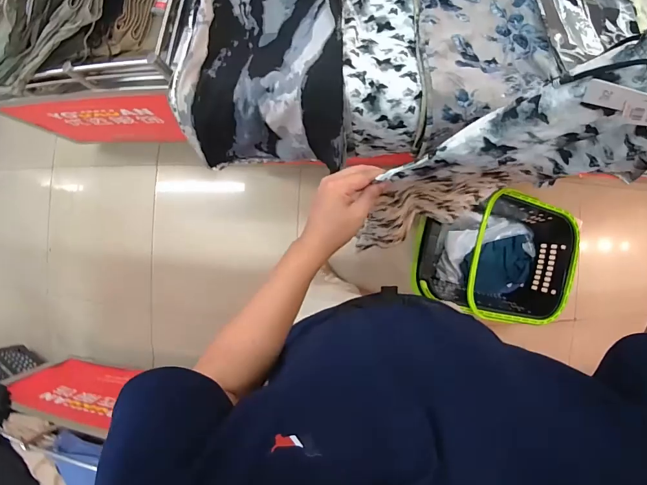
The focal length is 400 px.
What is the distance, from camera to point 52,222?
1645mm

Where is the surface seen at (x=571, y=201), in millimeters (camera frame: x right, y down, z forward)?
(1075, -166, 1484)

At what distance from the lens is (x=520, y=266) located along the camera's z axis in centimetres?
135.7

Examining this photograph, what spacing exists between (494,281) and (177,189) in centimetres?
132.4

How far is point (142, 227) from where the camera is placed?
5.240 feet

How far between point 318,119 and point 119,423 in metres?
0.565

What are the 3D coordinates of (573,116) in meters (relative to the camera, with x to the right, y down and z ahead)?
(0.207, -0.102, 0.270)

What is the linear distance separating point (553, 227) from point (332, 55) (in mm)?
1051

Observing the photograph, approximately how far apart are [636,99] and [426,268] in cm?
90.8

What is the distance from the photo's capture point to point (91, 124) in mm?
1103

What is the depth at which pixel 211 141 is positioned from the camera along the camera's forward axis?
0.751 m

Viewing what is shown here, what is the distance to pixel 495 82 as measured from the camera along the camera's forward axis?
2.135 ft

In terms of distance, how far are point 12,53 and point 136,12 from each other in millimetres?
323

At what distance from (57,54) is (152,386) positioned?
0.875 metres

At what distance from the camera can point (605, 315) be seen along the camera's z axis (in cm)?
156.7

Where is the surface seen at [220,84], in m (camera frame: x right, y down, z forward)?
(-0.192, -0.289, 0.681)

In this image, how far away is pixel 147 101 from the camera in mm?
1005

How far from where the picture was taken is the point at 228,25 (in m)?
0.708
